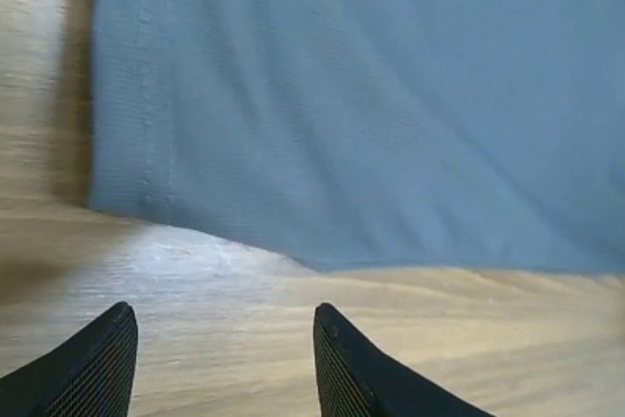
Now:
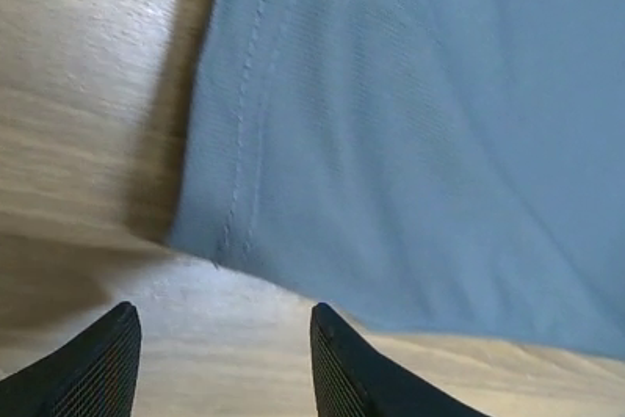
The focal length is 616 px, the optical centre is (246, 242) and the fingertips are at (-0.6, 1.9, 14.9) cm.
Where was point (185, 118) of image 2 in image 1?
[89, 80]
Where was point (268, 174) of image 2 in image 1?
[181, 125]
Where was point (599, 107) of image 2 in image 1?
[520, 26]
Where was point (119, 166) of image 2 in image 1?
[34, 136]
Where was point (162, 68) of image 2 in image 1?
[61, 33]
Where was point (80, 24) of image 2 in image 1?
out of view
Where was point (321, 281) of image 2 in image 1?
[255, 226]
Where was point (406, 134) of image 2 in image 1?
[321, 71]
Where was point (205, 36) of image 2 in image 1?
out of view
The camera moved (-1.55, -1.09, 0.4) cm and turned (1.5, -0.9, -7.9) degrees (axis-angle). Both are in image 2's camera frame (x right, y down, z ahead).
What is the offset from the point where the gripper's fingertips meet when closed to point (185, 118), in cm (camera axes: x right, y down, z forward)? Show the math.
Match in image 1: (89, 80)
Lens distortion: small
Corrected for the turn = (89, 80) rotated by (-1.5, 0.9, 7.9) degrees = (123, 79)
Parallax in x = 123 − 185 = -62 px
Pixels from centre = 123 − 246 = -123 px
Depth = (focal length × move right − pixels from centre × move ahead) ÷ parallax = (616 × (-1.55) − (-123) × 0.4) ÷ (-62) = (-954.8 − (-49.2)) ÷ (-62) = -905.6 ÷ (-62) = 14.6 cm
Right of the camera = (x − centre x) × depth ÷ focal length = (185 − 246) × 14.6 ÷ 616 = -1.4 cm
Down from the camera = (y − centre y) × depth ÷ focal length = (118 − 242) × 14.6 ÷ 616 = -2.9 cm
Offset = (right, down, depth) − fingertips = (-1.4, -2.9, 14.6) − (-0.6, 1.9, 14.9) = (-0.8, -4.8, -0.3) cm
If I closed now, would that point be between the fingertips? no
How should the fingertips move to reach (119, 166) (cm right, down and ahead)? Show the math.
Match in image 1: (34, 136)
Lens distortion: small
Corrected for the turn = (34, 136) rotated by (-1.5, 0.9, 7.9) degrees = (61, 126)
Parallax in x = 61 − 119 = -58 px
Pixels from centre = 61 − 246 = -185 px
Depth = (focal length × move right − pixels from centre × move ahead) ÷ parallax = (616 × (-1.55) − (-185) × 0.4) ÷ (-58) = (-954.8 − (-74)) ÷ (-58) = -880.8 ÷ (-58) = 15.2 cm
Right of the camera = (x − centre x) × depth ÷ focal length = (119 − 246) × 15.2 ÷ 616 = -3.1 cm
Down from the camera = (y − centre y) × depth ÷ focal length = (166 − 242) × 15.2 ÷ 616 = -1.9 cm
Offset = (right, down, depth) − fingertips = (-3.1, -1.9, 15.2) − (-0.6, 1.9, 14.9) = (-2.5, -3.8, 0.3) cm
If I closed now, would that point be between the fingertips? no
